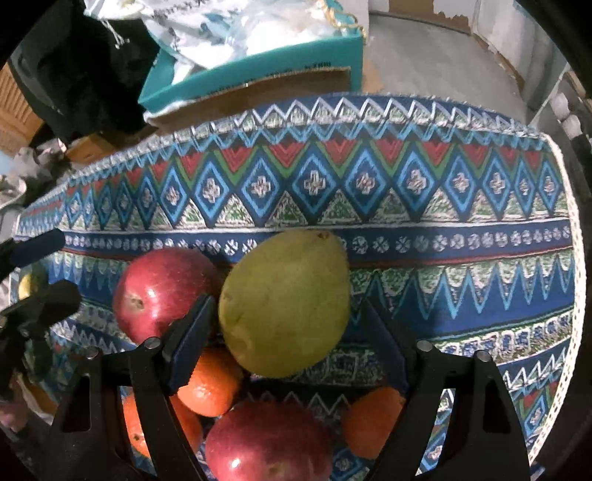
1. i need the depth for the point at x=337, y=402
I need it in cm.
about 12.0 cm
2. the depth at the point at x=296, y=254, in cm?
about 9.4 cm
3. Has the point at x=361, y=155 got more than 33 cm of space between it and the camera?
no
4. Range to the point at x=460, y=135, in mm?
about 119 mm
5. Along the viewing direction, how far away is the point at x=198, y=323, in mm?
about 90 mm
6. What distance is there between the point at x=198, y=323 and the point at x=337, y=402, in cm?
about 10.6 cm
